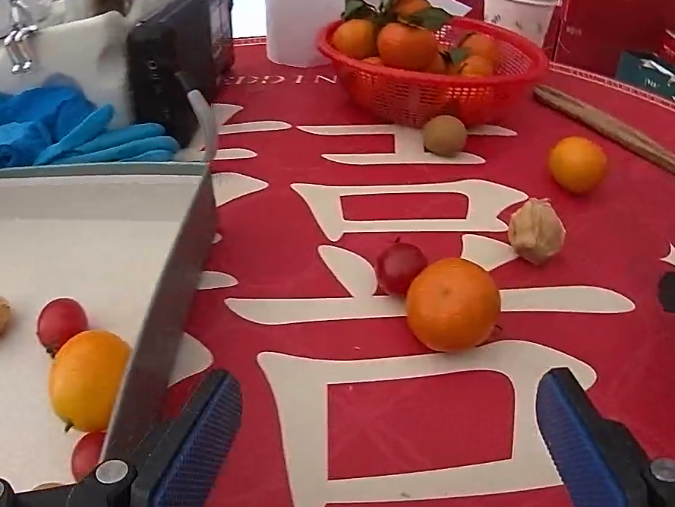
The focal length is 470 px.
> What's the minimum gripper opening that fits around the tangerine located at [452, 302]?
0.035 metres
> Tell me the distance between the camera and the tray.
0.213 metres
